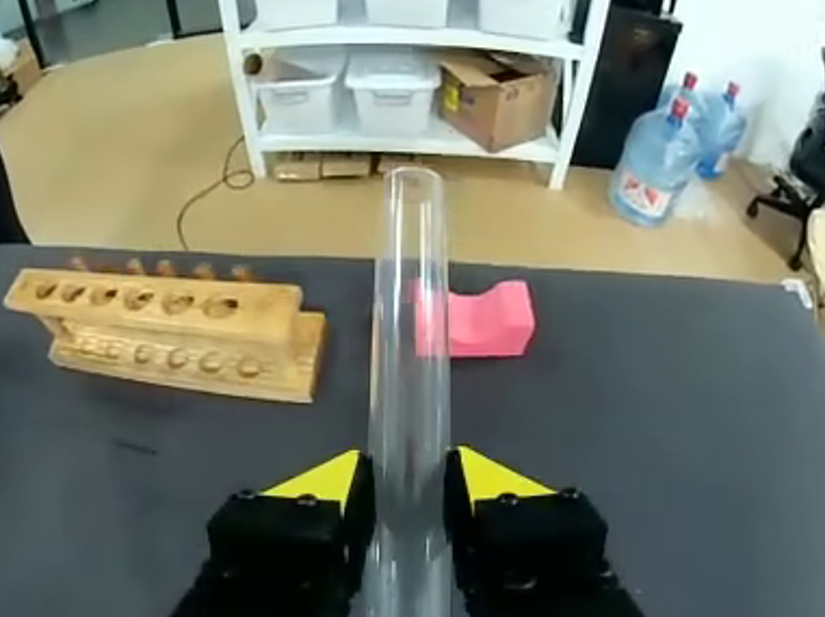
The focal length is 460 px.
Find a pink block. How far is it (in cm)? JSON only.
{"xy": [479, 319], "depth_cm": 32.0}
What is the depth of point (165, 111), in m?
2.009
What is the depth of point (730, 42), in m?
1.518
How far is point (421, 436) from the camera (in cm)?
10.8
